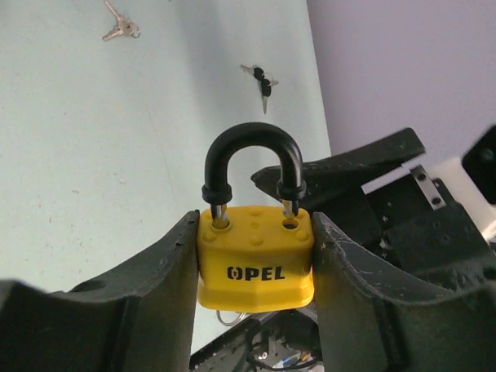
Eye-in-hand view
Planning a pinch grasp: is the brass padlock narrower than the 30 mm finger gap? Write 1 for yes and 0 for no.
0

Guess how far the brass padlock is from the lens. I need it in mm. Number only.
127

